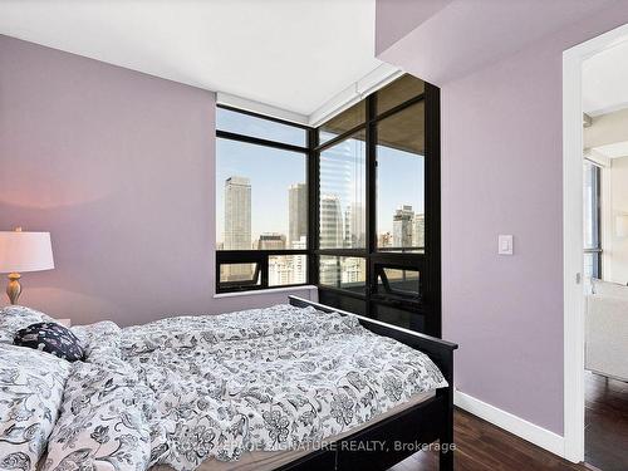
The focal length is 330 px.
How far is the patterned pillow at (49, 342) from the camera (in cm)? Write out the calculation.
Opposite edges: (15, 333), (85, 354)
Physical size ~ 29.7 cm
Size in the image = sqrt((85 - 15)**2 + (354 - 333)**2) = 73 px
Distance = focal length * physical size / size in the image = 330 * 29.7 / 73 = 134.3 cm
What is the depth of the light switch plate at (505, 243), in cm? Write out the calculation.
Opposite edges: (505, 234), (505, 255)
Physical size ~ 13.1 cm
Size in the image = 255 - 234 = 21 px
Distance = focal length * physical size / size in the image = 330 * 13.1 / 21 = 205.9 cm
